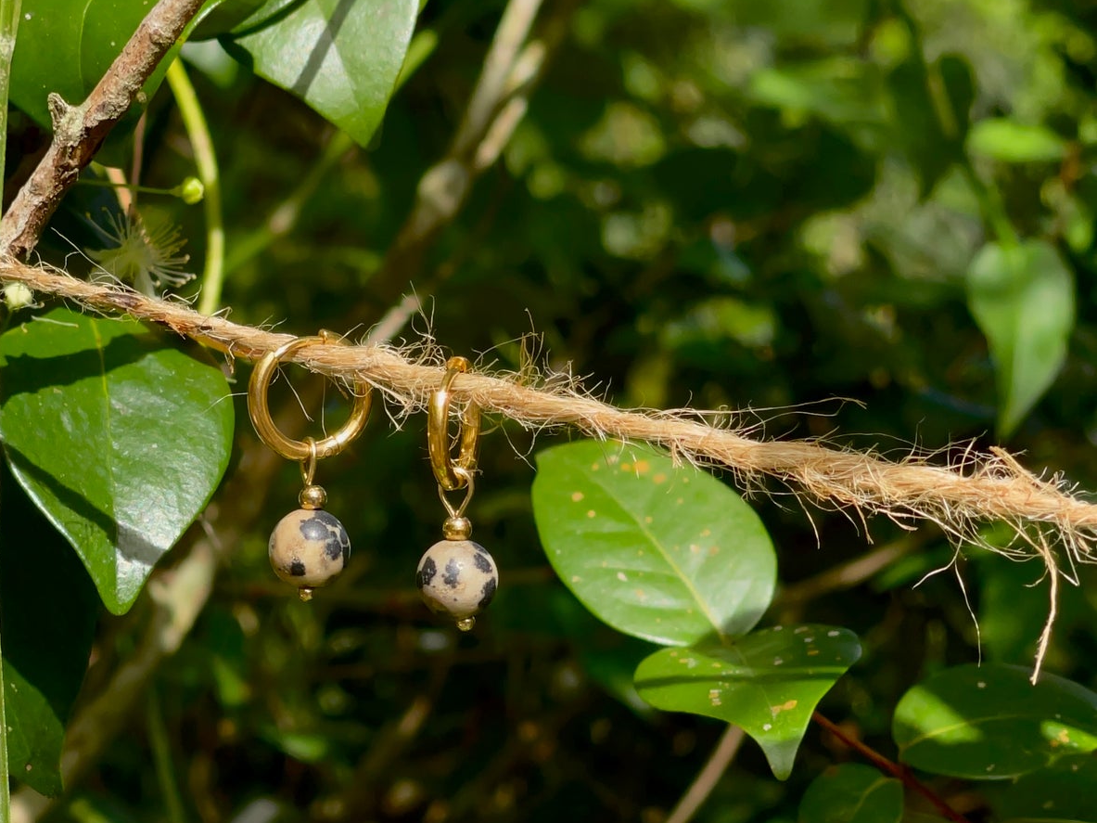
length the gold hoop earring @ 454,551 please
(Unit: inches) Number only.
1.0

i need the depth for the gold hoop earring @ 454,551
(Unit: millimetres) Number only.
204

